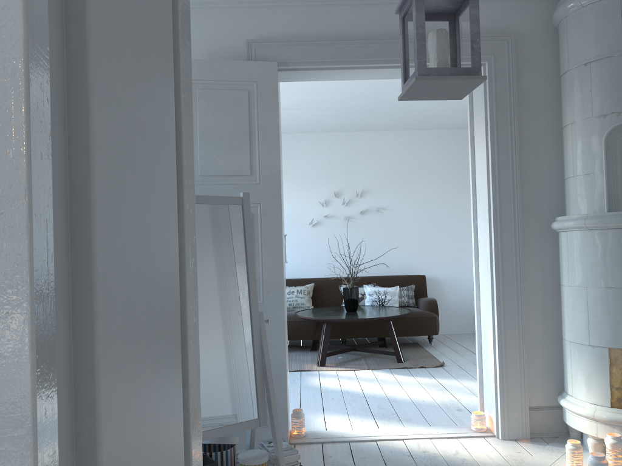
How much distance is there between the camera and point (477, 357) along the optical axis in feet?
11.8

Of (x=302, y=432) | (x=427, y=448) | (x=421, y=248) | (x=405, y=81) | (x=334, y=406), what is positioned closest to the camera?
(x=405, y=81)

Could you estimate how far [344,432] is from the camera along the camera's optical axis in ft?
11.4

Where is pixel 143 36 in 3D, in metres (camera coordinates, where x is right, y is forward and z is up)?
(-0.13, 0.43, 0.16)

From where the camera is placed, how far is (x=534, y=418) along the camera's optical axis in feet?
10.9

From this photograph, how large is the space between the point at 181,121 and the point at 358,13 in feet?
10.2

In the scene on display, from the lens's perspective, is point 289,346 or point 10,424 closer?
point 10,424

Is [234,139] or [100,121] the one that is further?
[234,139]

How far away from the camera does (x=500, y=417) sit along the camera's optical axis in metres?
3.30

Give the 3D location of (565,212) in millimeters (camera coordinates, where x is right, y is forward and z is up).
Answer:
(1514, 3200, 180)

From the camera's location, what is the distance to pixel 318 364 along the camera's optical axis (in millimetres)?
5523

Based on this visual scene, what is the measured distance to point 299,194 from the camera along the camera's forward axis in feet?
24.1

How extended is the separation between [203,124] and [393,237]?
4.56 metres

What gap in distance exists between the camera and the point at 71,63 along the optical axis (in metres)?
0.32

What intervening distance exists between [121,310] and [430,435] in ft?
11.0

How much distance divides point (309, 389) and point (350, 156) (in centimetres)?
370

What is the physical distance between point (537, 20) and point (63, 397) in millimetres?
3771

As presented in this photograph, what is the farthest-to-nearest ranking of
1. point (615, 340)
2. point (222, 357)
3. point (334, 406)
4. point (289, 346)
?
point (289, 346), point (334, 406), point (615, 340), point (222, 357)

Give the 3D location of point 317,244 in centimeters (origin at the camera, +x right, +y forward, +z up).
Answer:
(9, 732, -2)

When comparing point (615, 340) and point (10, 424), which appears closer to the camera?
point (10, 424)

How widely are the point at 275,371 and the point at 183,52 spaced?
2.82 metres

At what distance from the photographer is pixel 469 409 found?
3.94 metres

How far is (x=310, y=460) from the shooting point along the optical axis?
3.07 m
